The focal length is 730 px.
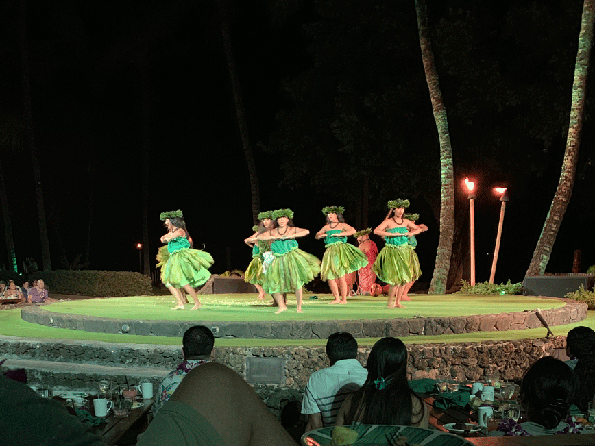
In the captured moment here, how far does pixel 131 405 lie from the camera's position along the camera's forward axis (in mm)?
4607

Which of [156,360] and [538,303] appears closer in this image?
[156,360]

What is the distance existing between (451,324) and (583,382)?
445cm

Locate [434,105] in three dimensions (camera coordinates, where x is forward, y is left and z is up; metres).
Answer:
(16.30, -3.05, 2.60)

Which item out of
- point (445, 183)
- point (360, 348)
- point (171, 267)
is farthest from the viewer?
point (445, 183)

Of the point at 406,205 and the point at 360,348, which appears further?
the point at 406,205

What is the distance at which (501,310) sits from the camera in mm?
10482

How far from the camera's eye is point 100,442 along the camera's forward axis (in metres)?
1.01

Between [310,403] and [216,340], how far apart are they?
3488 mm

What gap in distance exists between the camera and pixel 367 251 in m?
14.6

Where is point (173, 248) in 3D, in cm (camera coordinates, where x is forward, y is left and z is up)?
(1050, 178, -36)

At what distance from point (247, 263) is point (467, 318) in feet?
71.1

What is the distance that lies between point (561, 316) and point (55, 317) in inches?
270

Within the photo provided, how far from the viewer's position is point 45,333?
358 inches

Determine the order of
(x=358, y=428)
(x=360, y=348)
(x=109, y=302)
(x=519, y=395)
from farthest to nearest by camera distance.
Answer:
(x=109, y=302) > (x=360, y=348) > (x=519, y=395) > (x=358, y=428)

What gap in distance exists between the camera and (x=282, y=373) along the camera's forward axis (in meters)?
7.30

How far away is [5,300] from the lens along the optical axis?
48.5ft

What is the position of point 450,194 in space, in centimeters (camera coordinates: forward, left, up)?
(1633, -341, 62)

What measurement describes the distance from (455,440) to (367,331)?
20.9 feet

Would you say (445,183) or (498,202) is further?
(498,202)

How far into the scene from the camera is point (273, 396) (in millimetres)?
7171

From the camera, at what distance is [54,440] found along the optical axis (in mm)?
1004

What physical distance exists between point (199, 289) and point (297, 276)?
11143 mm
